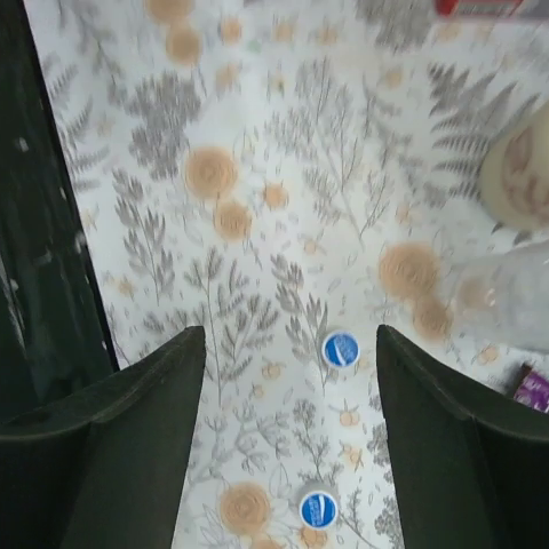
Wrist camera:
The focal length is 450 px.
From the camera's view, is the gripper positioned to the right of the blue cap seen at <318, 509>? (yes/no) No.
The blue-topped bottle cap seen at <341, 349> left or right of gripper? Right.
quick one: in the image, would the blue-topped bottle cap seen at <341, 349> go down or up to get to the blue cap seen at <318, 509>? Down.
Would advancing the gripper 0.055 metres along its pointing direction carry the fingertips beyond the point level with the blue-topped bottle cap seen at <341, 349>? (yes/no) No.
